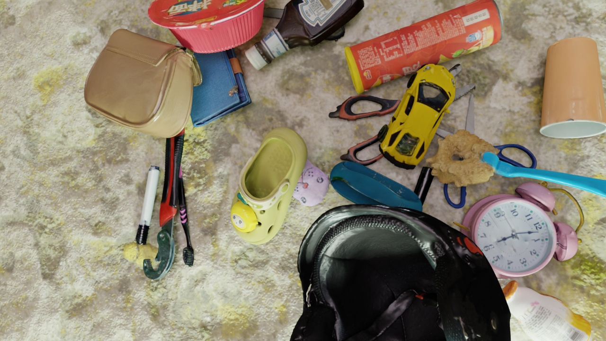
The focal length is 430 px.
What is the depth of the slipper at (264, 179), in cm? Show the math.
Opposite edges: (288, 128), (246, 240)
Real size parallel to the image plane ~ 17.4 cm
Size in pixels = sqrt((288 - 246)**2 + (240 - 128)**2) = 120 px
Distance = focal length * real size / size in pixels = 430 * 17.4 / 120 = 62.3 cm
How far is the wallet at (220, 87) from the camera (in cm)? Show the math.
Opposite edges: (199, 53), (199, 126)
Real size parallel to the image plane ~ 12.0 cm
Size in pixels = 126 - 53 = 73 px
Distance = focal length * real size / size in pixels = 430 * 12.0 / 73 = 70.7 cm
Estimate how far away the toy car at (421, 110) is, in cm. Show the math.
Opposite edges: (446, 68), (392, 163)
Real size parallel to the image plane ~ 15.6 cm
Size in pixels = sqrt((446 - 392)**2 + (163 - 68)**2) = 109 px
Distance = focal length * real size / size in pixels = 430 * 15.6 / 109 = 61.5 cm
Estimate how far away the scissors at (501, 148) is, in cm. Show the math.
Opposite edges: (469, 99), (536, 167)
Real size parallel to the image plane ~ 13.9 cm
Size in pixels = sqrt((536 - 469)**2 + (167 - 99)**2) = 95 px
Distance = focal length * real size / size in pixels = 430 * 13.9 / 95 = 62.9 cm
